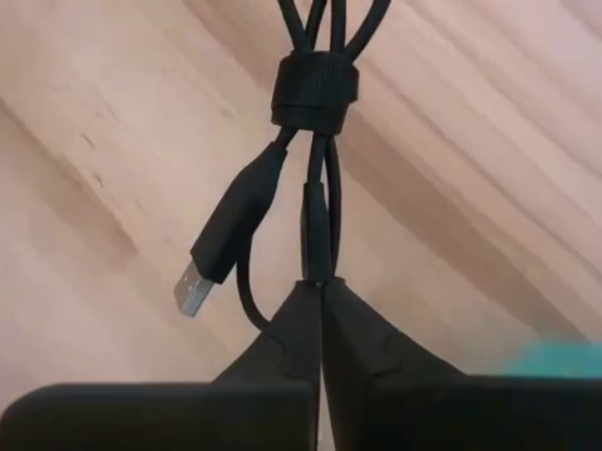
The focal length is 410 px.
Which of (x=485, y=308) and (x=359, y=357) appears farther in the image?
(x=485, y=308)

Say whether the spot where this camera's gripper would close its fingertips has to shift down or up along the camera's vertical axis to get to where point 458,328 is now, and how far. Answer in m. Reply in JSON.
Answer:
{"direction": "down", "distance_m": 0.034}

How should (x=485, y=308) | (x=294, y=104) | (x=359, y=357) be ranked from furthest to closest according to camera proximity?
(x=485, y=308) > (x=294, y=104) > (x=359, y=357)

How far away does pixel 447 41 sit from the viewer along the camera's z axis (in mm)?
224

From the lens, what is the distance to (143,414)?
34mm

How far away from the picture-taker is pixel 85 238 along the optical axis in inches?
8.70

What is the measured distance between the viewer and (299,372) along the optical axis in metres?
0.060

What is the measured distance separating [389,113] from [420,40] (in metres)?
0.044

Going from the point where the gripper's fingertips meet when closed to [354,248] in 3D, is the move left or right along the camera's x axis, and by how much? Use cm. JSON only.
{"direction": "right", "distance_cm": 2.3}

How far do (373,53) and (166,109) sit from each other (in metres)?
0.118

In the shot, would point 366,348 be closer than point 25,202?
Yes

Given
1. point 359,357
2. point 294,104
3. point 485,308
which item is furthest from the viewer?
point 485,308

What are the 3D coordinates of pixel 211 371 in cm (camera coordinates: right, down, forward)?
(-4.8, 7.8, 21.5)

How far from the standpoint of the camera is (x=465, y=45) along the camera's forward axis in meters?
0.224

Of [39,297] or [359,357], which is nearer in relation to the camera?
[359,357]

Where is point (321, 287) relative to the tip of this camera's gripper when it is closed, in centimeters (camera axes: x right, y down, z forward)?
(0.0, -0.4, -1.0)

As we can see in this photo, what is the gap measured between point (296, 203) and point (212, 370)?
10.0 cm

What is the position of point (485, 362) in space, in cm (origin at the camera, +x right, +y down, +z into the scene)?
(9.5, 7.1, 21.3)

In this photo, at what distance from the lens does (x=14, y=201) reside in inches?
8.78

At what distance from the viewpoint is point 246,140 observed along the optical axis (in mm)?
223

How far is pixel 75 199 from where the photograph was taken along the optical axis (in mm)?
222

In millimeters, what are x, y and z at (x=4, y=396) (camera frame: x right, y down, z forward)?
(-166, 96, 216)

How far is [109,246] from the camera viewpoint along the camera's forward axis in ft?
0.723

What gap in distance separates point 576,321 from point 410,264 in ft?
0.288

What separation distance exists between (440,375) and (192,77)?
0.212 metres

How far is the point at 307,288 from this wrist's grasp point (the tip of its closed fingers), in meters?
0.013

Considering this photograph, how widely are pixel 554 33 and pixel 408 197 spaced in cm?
11.8
